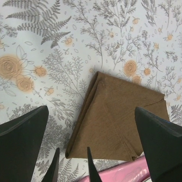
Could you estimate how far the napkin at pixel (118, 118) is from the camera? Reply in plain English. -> Its depth is about 39.4 cm.
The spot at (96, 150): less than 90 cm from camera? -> Yep.
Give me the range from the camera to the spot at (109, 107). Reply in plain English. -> I'd estimate 37.1 cm.
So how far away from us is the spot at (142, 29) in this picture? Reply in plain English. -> About 34.9 cm.
